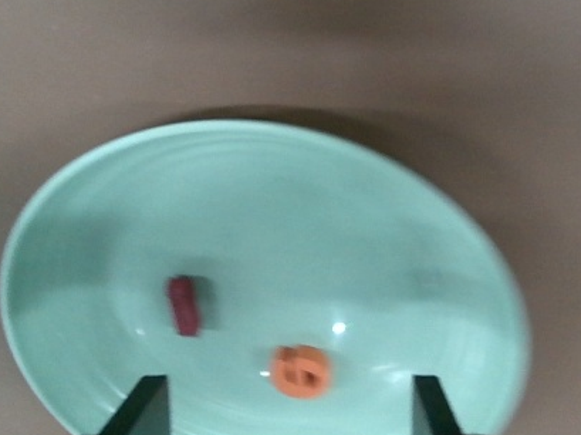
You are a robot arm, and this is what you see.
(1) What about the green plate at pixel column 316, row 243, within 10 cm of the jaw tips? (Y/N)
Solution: Y
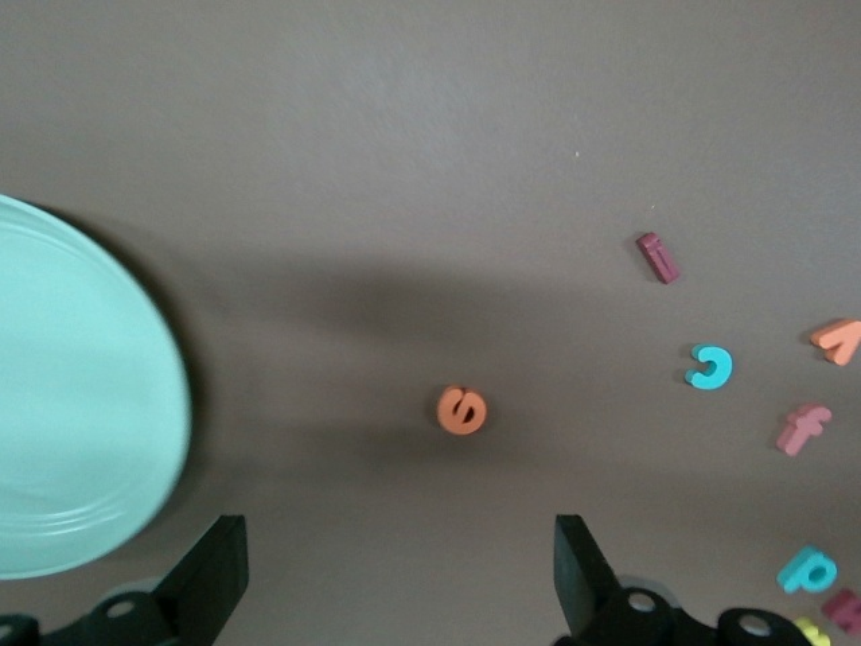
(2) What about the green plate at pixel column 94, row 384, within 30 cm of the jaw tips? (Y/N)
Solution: Y
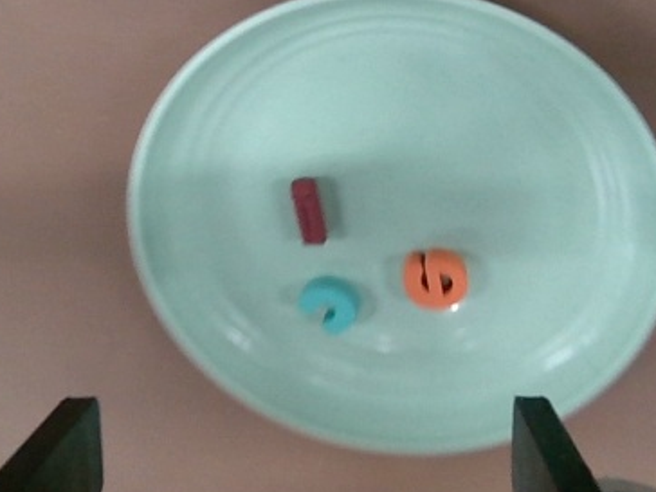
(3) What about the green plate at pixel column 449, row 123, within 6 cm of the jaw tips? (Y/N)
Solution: N
